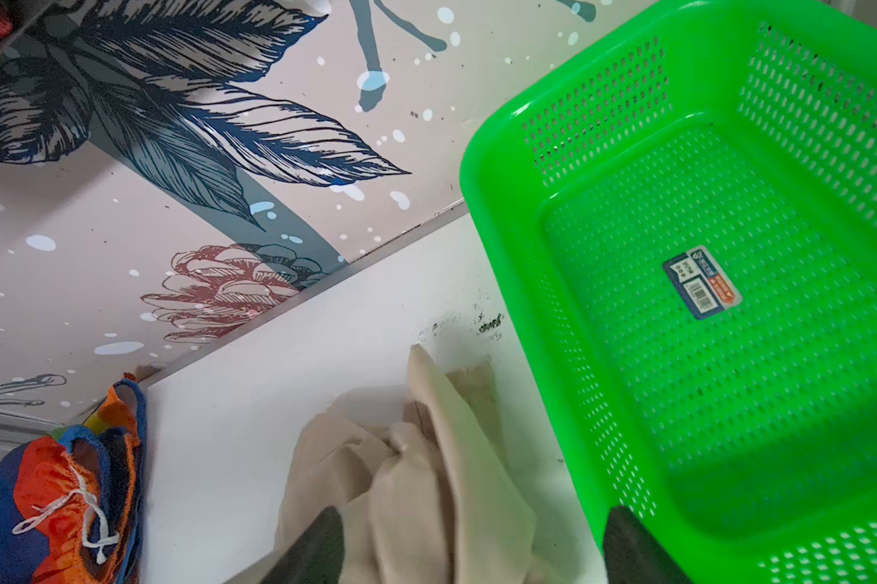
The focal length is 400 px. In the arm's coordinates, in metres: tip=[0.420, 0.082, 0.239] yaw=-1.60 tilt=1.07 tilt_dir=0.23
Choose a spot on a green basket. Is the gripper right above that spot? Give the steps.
Green basket: pixel (481, 194)
Where the gripper would land: (610, 546)
Gap right in the picture ≈ -0.048 m
Gap up in the picture ≈ 0.231 m
Picture right, in the arm's axes = (cos(yaw), sin(yaw)) = (cos(-1.60), sin(-1.60)) = (-0.029, -1.000)
Picture up, in the arm's axes = (-sin(yaw), cos(yaw)) = (1.000, -0.029)
Move = gap right × picture right + gap up × picture up = -0.048 × (-0.029, -1.000) + 0.231 × (1.000, -0.029) = (0.232, 0.041) m
Goal = tip + move = (0.420, 0.082) + (0.232, 0.041) = (0.652, 0.123) m
Distance to move = √(0.232² + 0.041²) = 0.236 m
Lined up (within 0.02 m)? 0.236 ≥ 0.02, so no
